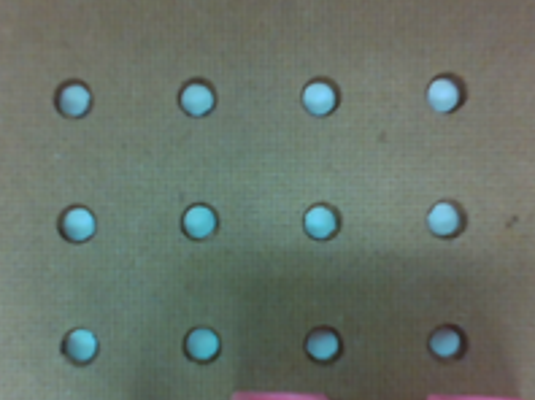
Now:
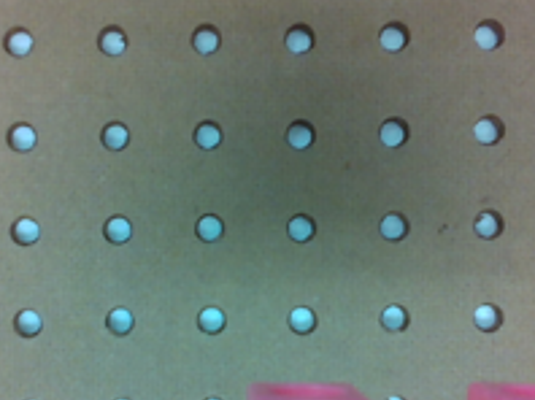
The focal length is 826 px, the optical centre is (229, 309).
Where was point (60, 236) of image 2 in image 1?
[0, 233]
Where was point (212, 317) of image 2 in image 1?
[203, 341]
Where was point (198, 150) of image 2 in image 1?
[184, 117]
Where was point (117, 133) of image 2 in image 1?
[76, 96]
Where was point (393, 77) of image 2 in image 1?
[444, 19]
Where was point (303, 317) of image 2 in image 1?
[325, 341]
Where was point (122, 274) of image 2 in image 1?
[83, 283]
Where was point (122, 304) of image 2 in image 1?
[84, 323]
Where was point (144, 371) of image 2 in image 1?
out of view
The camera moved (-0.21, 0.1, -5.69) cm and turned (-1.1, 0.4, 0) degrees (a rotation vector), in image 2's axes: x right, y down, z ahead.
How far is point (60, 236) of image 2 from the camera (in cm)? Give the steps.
Match in image 1: (0, 233)
Lens distortion: small
Corrected for the turn = (0, 233) rotated by (1.1, -0.4, 0) degrees = (-7, 217)
Disparity in x = -7 - 60 = -67 px
Pixels from centre = -7 - 229 = -236 px
Depth = (focal length * move right - pixels from centre * move ahead) / disparity = (826 * (-0.21) - (-236) * (-5.69)) / (-67) = (-173.46 - 1342.84) / (-67) = -1516.3 / (-67) = 22.6 cm
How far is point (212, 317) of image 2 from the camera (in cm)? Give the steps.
Match in image 1: (203, 341)
Lens distortion: small
Corrected for the turn = (203, 341) rotated by (1.1, -0.4, 0) degrees = (197, 325)
Disparity in x = 197 - 212 = -15 px
Pixels from centre = 197 - 229 = -32 px
Depth = (focal length * move right - pixels from centre * move ahead) / disparity = (826 * (-0.21) - (-32) * (-5.69)) / (-15) = (-173.46 - 182.08) / (-15) = -355.54 / (-15) = 23.7 cm
